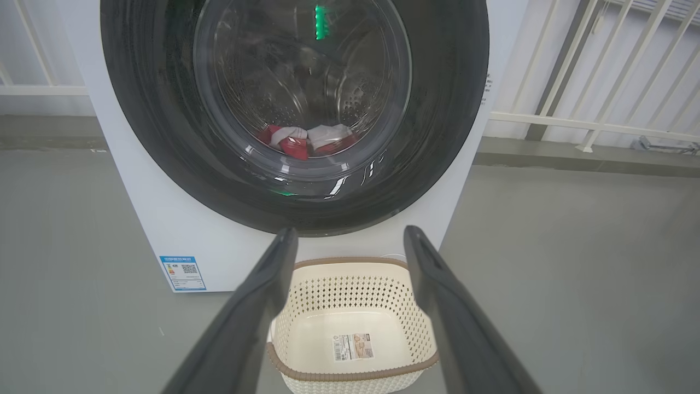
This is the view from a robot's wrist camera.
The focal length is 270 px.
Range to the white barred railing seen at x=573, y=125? 1307 millimeters
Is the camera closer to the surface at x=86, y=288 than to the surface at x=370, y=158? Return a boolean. False
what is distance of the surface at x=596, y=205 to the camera 1060 millimeters
